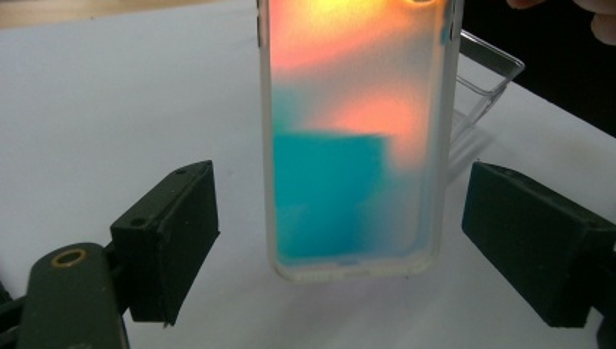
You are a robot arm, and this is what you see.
Operator: How far do you reckon the spot at pixel (x=131, y=143) is from the spot at pixel (x=288, y=160) (inches)? Tell me briefly.
Robot: About 6.6 in.
Operator: Distance of the spot at pixel (x=131, y=143) from the lens (inches)? Tell me briefly.
Robot: About 9.0 in.
Operator: Tell me the distance between the spot at pixel (x=116, y=189) and the spot at pixel (x=272, y=127). Give it in inches. Tell me briefly.
Robot: 5.7 in or so.
Operator: Checking: how far is the spot at pixel (x=366, y=333) from the spot at pixel (x=215, y=327) (inches)? Answer in a sentence.
Robot: It's about 3.2 in.
Operator: Let me know whether the spot at pixel (x=366, y=333) is farther from the camera than 20 in.
Robot: Nope
